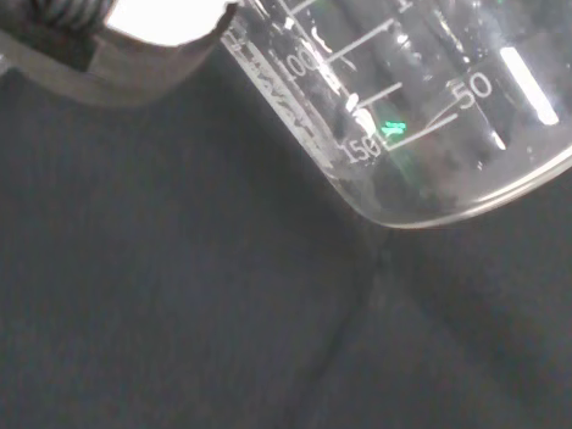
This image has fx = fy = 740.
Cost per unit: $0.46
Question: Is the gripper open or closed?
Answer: I can't tell, because too little of the gripper is clearly in view.

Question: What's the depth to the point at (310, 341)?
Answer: 31cm.

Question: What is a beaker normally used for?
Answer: It is normally used for holding, mixing and roughly measuring liquids.

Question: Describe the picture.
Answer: A clear glass container with white graduation markings is tilted at the top right over a dark grey surface, with a dark curved object partly visible at the top left.

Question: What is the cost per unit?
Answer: The cost per unit is $0.46.

